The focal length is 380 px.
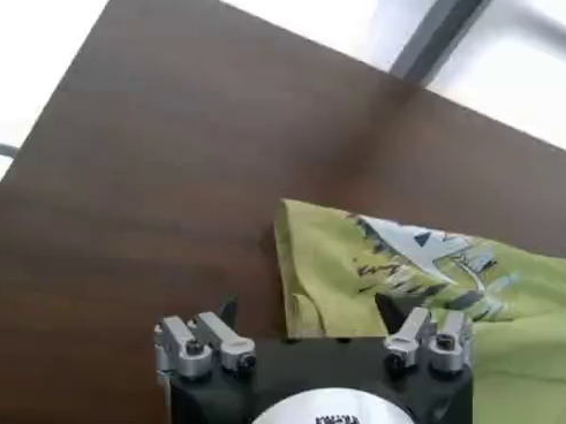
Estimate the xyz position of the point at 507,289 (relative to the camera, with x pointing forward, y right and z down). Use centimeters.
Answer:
(36.2, 21.9, 7.6)

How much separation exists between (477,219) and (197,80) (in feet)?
1.178

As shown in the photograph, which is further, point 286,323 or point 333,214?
point 333,214

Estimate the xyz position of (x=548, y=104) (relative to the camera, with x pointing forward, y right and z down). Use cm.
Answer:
(92.6, 66.1, -26.9)

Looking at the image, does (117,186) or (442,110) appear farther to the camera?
(442,110)

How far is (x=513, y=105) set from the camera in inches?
36.27

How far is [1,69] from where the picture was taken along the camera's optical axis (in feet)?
2.531

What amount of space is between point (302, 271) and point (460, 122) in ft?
1.575

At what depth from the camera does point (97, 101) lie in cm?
32.2

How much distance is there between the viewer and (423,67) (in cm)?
80.2

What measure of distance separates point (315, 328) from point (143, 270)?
0.388 ft

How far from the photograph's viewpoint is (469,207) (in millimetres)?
459

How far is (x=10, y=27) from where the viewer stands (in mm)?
707

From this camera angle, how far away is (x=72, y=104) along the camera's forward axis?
0.308 m

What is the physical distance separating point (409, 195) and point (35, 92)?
0.809m

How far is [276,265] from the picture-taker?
0.288m

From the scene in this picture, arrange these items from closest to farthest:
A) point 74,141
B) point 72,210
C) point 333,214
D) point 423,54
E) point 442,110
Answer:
point 72,210 → point 74,141 → point 333,214 → point 442,110 → point 423,54

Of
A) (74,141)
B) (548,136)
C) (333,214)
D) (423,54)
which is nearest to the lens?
(74,141)

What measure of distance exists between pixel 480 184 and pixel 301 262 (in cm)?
34.7

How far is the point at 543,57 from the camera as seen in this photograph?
0.828m

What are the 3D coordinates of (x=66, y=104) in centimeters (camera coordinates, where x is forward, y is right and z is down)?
(30.6, -17.2, -8.6)

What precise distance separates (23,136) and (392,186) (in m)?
0.890

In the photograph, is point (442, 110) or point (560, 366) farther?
point (442, 110)
